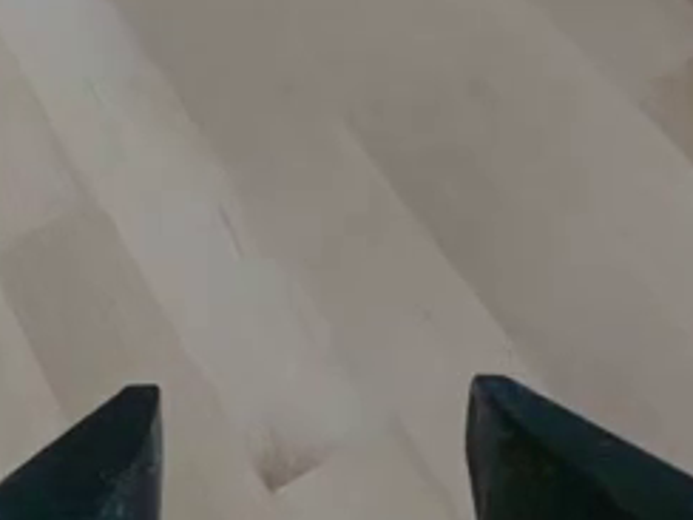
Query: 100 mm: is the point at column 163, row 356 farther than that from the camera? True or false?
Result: true
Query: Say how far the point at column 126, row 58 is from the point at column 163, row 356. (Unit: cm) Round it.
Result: 13 cm
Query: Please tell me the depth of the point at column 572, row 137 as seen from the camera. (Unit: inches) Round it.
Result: 14 in
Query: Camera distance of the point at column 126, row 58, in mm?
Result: 368 mm
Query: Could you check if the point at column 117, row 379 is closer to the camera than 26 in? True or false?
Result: true
